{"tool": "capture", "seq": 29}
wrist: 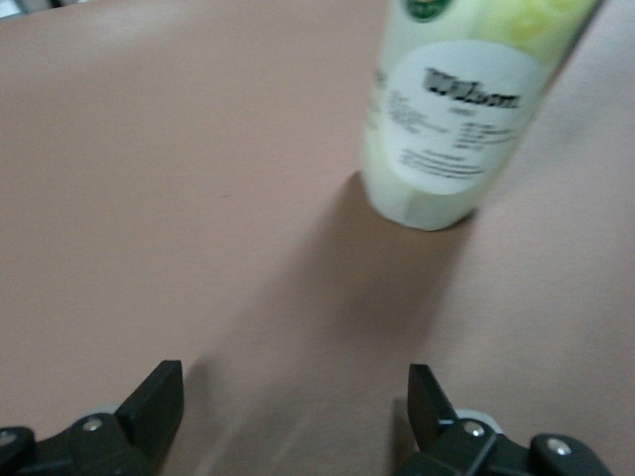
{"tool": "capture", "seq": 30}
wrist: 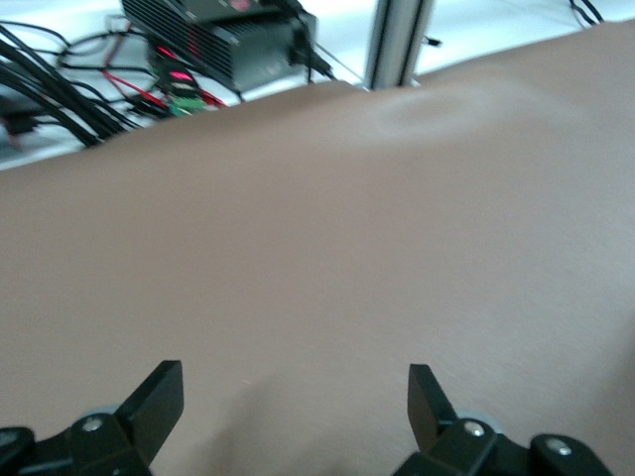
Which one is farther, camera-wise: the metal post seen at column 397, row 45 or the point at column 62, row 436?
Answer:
the metal post seen at column 397, row 45
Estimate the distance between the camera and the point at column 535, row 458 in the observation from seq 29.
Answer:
around 3.8 inches
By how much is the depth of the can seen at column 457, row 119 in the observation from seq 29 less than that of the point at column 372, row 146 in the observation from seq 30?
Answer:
7.8 inches
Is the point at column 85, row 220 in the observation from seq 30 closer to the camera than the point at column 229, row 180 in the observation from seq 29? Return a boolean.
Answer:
false
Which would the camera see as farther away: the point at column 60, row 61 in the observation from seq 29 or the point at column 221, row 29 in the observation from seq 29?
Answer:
the point at column 221, row 29 in the observation from seq 29
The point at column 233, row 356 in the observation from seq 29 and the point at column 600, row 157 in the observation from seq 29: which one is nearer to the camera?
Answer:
the point at column 233, row 356 in the observation from seq 29
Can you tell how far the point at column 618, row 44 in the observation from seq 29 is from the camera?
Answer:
around 13.5 inches
